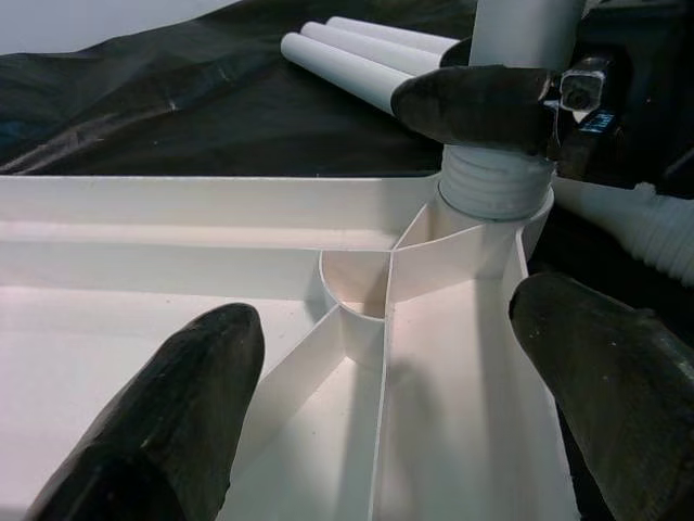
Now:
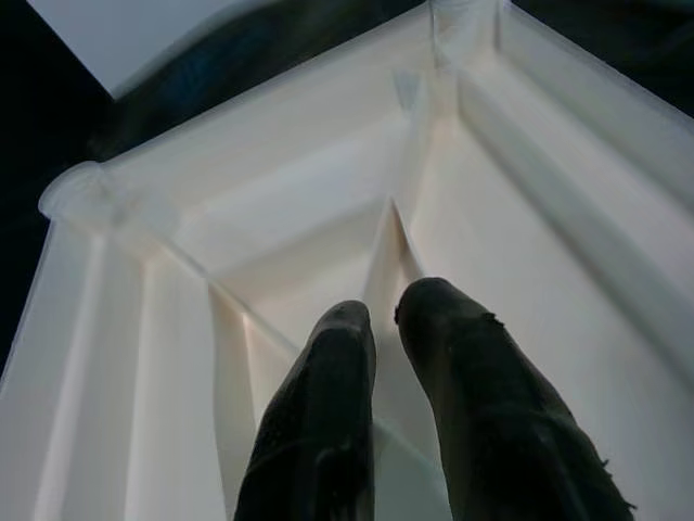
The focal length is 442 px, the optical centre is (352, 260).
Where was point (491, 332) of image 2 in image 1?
on the gripper
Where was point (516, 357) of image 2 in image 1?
on the gripper
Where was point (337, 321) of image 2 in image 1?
on the gripper
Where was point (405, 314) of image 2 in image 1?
on the gripper
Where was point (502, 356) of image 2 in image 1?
on the gripper
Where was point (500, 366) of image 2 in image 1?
on the gripper
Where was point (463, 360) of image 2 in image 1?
on the gripper
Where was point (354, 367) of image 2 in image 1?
on the gripper
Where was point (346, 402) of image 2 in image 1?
on the gripper
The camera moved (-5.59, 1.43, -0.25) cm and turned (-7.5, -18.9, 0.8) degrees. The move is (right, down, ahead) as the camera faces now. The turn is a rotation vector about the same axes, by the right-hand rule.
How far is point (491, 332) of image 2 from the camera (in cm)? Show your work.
Match in image 1: it moves with the camera, so can't triangulate
Depth ≈ 7.4 cm
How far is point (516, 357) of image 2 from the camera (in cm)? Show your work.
Match in image 1: it moves with the camera, so can't triangulate
Depth ≈ 6.9 cm
